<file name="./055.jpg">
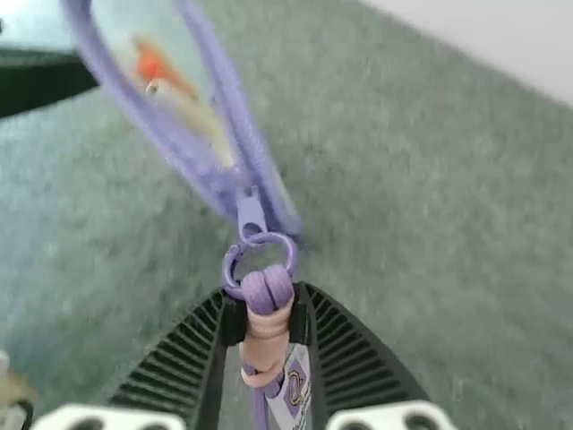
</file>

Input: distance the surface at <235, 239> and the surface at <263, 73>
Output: 17.3 centimetres
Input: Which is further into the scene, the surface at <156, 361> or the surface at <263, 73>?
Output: the surface at <263, 73>
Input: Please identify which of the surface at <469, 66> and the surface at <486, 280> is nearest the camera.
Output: the surface at <486, 280>
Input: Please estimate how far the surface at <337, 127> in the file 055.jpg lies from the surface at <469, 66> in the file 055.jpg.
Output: 16.0 centimetres
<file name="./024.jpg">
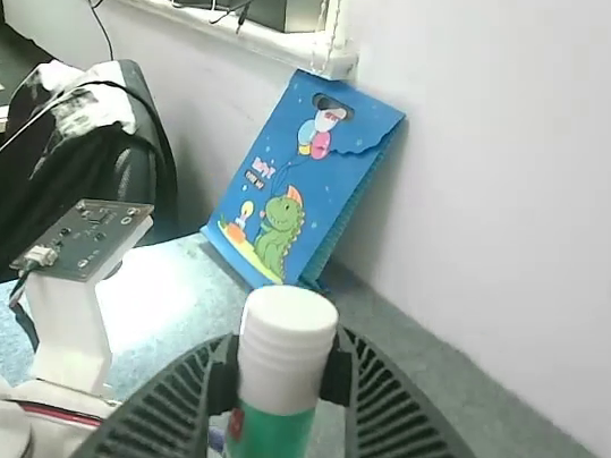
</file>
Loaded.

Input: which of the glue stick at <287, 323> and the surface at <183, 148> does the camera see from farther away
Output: the surface at <183, 148>
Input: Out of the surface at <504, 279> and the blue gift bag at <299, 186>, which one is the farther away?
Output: the blue gift bag at <299, 186>
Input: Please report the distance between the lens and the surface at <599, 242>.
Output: 42.9 centimetres
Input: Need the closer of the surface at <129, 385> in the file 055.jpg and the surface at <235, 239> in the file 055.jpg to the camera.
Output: the surface at <129, 385> in the file 055.jpg
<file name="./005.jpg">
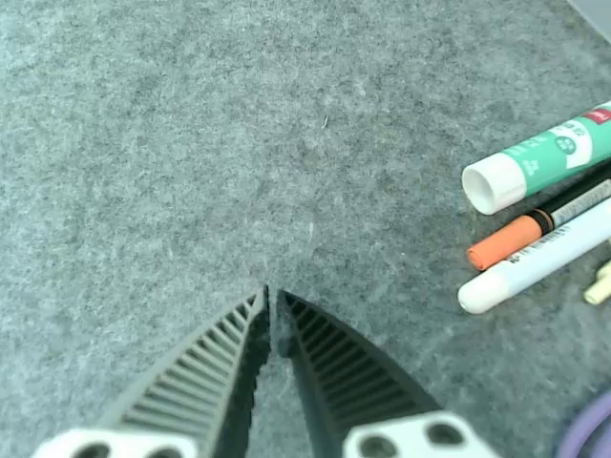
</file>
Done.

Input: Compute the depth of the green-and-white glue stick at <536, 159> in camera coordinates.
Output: 15.3 centimetres
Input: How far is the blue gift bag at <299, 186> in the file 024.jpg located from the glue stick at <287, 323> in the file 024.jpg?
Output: 49.7 centimetres
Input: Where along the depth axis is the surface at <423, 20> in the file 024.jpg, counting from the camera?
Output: 51.1 centimetres
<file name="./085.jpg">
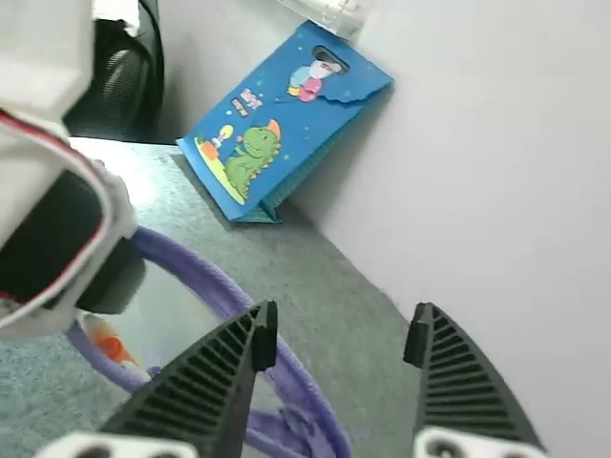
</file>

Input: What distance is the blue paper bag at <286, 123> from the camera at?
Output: 52.9 centimetres
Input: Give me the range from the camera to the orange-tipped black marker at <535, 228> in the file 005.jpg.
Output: 15.4 centimetres
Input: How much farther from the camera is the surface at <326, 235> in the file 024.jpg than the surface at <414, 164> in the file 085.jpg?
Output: 8.8 centimetres
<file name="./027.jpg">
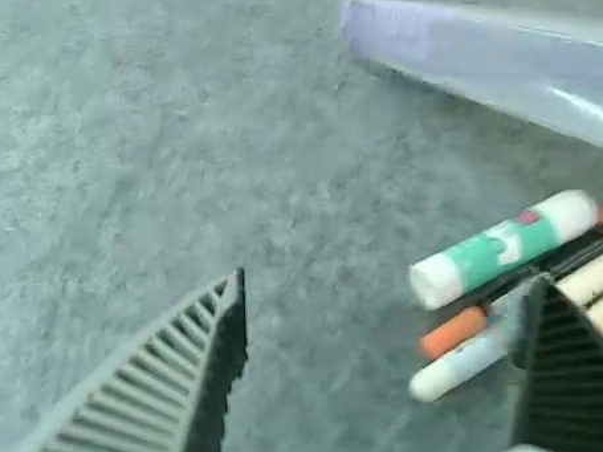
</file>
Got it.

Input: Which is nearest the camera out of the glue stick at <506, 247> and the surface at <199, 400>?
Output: the surface at <199, 400>
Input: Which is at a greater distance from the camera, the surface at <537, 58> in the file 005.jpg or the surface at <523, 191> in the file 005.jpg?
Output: the surface at <537, 58> in the file 005.jpg
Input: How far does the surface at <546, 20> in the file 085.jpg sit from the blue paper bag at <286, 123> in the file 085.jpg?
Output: 28.7 centimetres
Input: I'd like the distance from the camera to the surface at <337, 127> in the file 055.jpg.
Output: 36.6 centimetres
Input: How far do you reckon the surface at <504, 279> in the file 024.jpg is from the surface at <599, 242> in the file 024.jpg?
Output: 9.6 centimetres
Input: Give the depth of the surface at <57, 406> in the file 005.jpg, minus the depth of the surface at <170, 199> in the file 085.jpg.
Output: -35.3 centimetres
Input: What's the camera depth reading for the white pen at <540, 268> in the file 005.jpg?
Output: 14.8 centimetres
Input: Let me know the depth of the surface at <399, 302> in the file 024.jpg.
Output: 61.8 centimetres
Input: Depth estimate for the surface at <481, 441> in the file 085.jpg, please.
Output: 7.4 centimetres
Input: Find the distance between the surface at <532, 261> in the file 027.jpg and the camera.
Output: 25.0 centimetres
